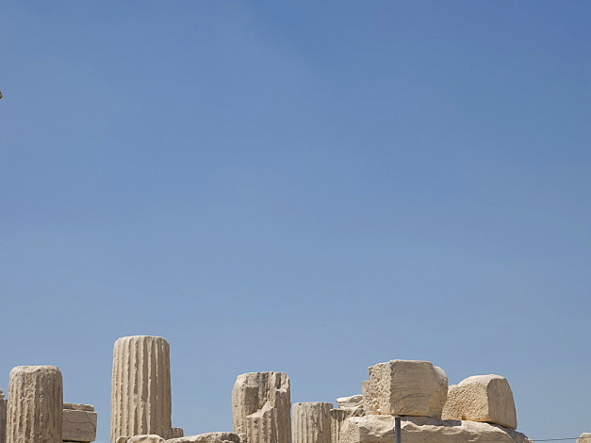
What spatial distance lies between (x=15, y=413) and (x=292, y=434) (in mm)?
5067

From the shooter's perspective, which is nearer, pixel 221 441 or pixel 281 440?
pixel 221 441

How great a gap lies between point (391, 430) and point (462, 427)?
118 cm

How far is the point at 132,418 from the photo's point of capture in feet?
50.6

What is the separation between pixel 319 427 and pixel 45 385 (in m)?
5.02

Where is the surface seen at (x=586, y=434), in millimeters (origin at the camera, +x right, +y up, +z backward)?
(5667, -4156, -21865)

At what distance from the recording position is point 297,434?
1848 cm

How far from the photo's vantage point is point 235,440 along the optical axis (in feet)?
46.2

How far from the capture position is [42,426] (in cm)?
1514

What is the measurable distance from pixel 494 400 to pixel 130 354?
5.58m

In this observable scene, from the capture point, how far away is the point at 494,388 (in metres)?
17.1

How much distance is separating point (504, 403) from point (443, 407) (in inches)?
37.3

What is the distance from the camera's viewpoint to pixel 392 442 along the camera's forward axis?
15.8 metres

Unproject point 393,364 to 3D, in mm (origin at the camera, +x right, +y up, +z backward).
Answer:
(1403, -2045, -16047)

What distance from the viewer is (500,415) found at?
17.1 metres

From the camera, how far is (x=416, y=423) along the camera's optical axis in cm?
1601

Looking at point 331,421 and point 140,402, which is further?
point 331,421

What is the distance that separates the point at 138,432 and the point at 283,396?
2883mm

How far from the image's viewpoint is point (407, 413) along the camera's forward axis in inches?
635

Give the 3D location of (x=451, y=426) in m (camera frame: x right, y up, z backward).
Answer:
(2.25, -2.97, -16.25)
